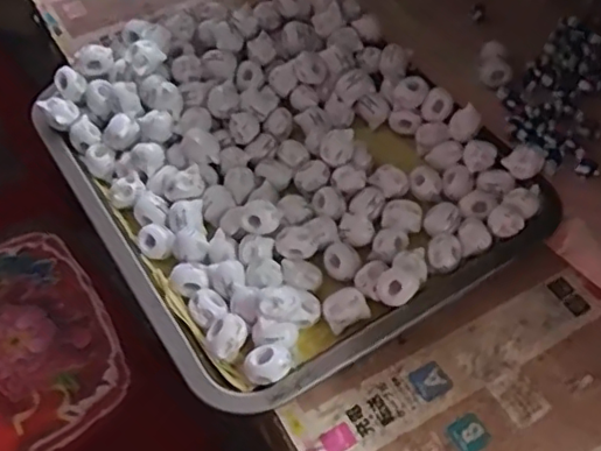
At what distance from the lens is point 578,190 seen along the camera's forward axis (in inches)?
17.55

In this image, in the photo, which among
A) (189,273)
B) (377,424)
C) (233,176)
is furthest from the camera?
(233,176)

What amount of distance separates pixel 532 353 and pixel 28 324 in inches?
22.53

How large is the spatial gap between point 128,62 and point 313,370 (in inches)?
10.47

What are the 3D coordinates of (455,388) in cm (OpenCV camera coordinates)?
(8.7, 9.2, 37.6)

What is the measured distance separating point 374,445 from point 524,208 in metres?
0.18

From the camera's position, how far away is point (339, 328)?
1.301 feet

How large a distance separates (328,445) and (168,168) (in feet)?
0.72

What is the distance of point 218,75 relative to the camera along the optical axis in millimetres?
519

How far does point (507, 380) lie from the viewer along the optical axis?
1.245 feet

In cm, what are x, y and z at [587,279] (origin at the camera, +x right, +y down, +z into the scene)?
(17.9, 3.4, 41.6)

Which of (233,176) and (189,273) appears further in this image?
(233,176)

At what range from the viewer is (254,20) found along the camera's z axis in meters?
0.54

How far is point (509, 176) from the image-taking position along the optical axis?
0.44 m

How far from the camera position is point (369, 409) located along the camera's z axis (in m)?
0.37

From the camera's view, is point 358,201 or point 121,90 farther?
point 121,90

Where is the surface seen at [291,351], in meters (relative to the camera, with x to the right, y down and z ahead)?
(-0.005, 0.071, 0.383)

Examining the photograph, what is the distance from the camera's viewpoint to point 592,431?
1.176ft

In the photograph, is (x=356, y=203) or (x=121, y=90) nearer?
(x=356, y=203)

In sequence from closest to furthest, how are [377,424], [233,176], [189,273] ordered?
1. [377,424]
2. [189,273]
3. [233,176]

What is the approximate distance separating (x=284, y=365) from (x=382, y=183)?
0.15m

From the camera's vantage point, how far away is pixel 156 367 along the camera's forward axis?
0.69 meters

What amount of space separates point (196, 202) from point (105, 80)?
0.14 meters
